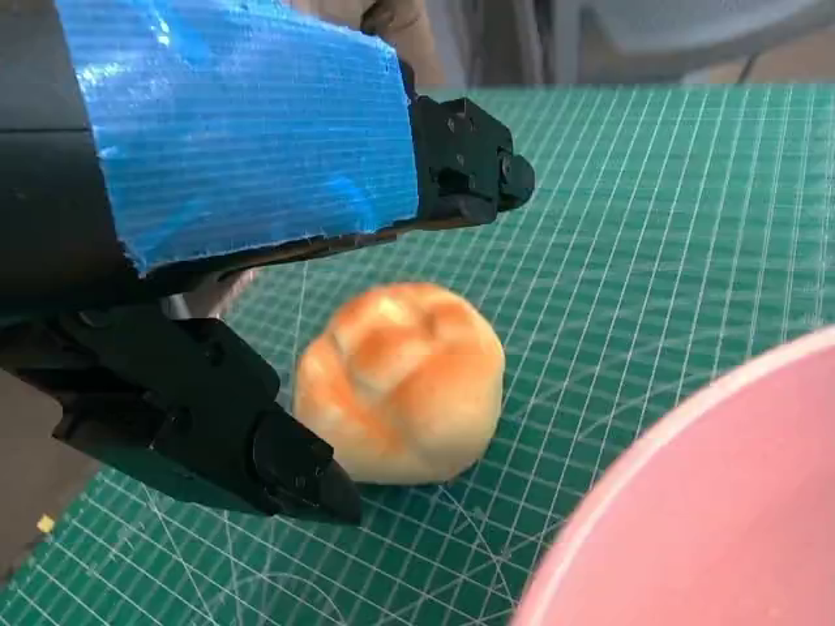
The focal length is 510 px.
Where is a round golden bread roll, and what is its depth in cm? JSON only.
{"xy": [398, 381], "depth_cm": 16.6}
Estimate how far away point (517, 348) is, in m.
0.21
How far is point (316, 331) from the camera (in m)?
0.25
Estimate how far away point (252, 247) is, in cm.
6.2
